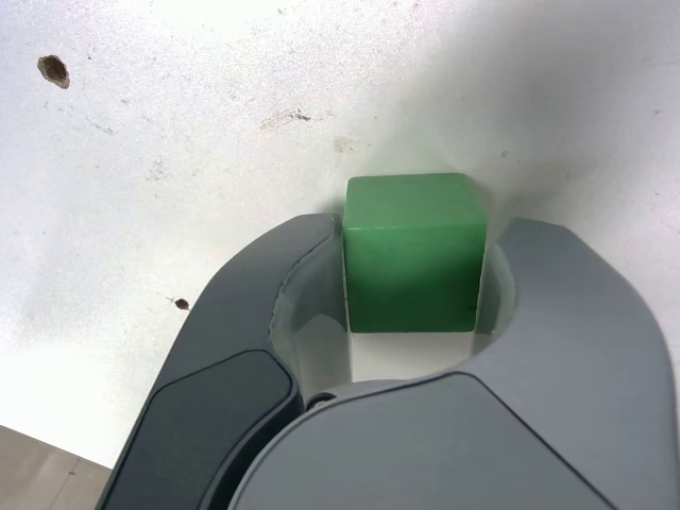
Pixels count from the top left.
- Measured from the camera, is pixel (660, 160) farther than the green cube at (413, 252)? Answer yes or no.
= Yes
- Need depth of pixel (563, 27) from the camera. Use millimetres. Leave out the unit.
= 121
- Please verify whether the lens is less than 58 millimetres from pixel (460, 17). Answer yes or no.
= No
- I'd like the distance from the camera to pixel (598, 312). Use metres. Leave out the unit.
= 0.071
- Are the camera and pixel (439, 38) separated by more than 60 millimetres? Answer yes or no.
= Yes
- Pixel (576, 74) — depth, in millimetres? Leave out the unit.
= 127
